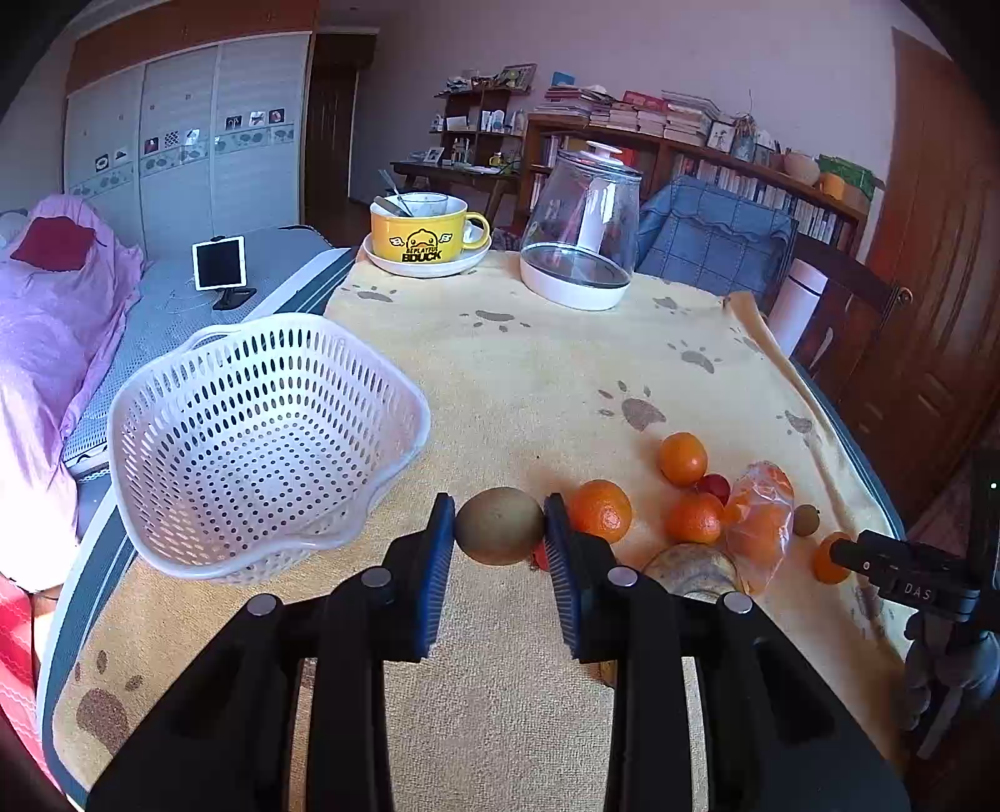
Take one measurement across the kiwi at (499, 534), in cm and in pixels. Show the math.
Physical size ≈ 2.5 cm
Edge pixels: (499, 486), (499, 566)
Size in pixels = 566 - 486 = 80 px
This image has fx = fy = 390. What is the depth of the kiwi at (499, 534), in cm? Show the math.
Depth = focal length · physical size / size in pixels = 390 · 2.5 / 80 = 12.2 cm
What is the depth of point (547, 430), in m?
0.293
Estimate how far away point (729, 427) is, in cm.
32.7
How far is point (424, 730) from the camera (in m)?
0.126
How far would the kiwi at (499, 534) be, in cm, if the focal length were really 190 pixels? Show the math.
Depth = focal length · physical size / size in pixels = 190 · 2.5 / 80 = 5.9 cm
